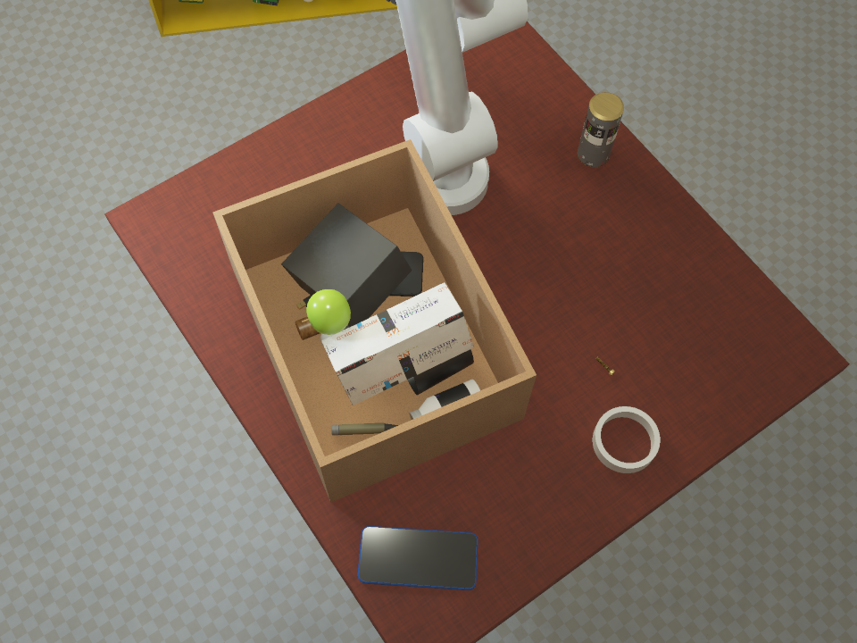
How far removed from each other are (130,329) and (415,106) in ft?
3.222

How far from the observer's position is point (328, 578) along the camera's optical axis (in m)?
2.076

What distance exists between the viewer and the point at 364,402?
1459 millimetres

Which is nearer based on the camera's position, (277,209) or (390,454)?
(390,454)

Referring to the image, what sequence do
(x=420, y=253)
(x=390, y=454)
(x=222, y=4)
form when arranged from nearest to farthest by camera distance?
(x=390, y=454)
(x=420, y=253)
(x=222, y=4)

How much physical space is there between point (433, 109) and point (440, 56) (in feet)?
0.282

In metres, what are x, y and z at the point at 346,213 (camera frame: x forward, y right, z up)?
(1.456, -0.118, 0.155)

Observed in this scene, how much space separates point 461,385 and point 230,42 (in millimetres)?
1586

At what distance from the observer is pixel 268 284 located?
5.045 ft

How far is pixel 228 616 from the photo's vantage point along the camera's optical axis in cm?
204.1

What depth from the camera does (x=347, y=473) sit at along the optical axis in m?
1.317

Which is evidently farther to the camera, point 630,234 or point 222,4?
point 222,4

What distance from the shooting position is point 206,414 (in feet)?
7.289

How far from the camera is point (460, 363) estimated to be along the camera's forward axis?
1431 mm

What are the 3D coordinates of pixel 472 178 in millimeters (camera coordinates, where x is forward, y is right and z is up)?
(1584, 69, 225)

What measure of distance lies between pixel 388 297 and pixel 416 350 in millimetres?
198

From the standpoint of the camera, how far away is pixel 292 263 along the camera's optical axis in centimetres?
144.6
